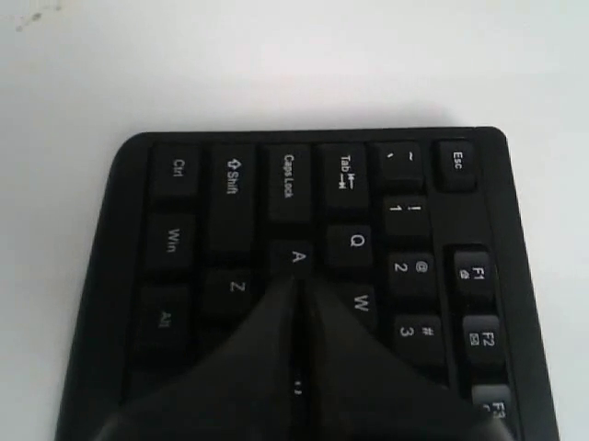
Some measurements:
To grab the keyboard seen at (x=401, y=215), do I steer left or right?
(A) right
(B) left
A
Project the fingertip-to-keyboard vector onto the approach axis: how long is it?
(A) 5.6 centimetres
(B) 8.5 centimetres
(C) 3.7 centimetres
C
